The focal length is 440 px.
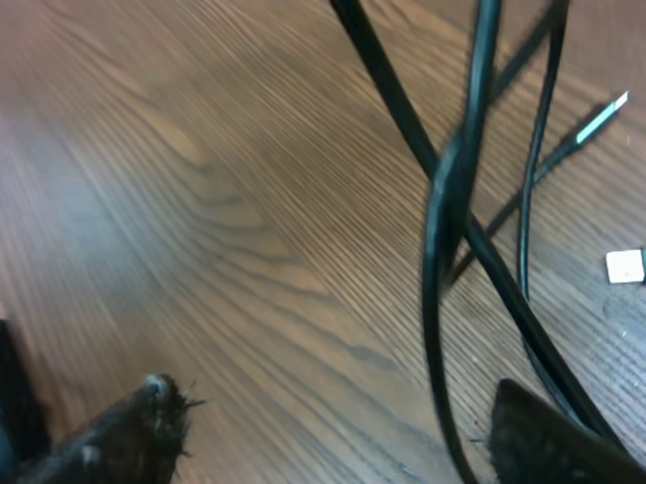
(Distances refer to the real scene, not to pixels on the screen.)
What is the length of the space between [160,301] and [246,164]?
0.105 metres

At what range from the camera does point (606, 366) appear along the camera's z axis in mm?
174

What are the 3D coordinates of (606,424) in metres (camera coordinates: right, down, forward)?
(0.114, 0.073, 0.169)

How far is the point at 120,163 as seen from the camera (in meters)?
0.342

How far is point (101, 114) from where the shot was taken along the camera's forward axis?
369mm

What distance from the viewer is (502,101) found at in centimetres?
22.2

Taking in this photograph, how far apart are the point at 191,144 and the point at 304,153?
95 mm

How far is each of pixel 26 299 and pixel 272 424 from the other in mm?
240

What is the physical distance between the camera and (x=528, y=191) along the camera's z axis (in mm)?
205

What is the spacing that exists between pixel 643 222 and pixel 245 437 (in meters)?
0.220

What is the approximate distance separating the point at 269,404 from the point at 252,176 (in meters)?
0.138

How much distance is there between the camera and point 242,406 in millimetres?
242

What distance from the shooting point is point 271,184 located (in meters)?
0.273

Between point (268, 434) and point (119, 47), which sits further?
point (119, 47)

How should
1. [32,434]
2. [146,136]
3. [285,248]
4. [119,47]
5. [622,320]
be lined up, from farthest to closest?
1. [119,47]
2. [146,136]
3. [32,434]
4. [285,248]
5. [622,320]

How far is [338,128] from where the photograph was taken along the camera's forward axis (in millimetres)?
262

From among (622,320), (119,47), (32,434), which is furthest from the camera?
(119,47)

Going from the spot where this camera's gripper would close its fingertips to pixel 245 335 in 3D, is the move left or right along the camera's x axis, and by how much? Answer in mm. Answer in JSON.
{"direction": "left", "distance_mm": 48}

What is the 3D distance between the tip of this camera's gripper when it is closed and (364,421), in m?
0.129

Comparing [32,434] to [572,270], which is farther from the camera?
[32,434]

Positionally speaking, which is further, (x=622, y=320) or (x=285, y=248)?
(x=285, y=248)

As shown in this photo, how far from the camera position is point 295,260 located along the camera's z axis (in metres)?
0.251

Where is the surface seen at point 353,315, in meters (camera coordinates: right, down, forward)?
(0.016, 0.038, 0.228)

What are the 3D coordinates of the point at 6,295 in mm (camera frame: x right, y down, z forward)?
(-255, 43, 361)

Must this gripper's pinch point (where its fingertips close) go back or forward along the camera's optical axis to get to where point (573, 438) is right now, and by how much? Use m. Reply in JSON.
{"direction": "back", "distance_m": 0.029}

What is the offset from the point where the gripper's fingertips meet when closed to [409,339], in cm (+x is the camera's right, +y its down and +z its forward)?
(3.8, 1.3, 11.7)

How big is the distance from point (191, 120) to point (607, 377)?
29.5 centimetres
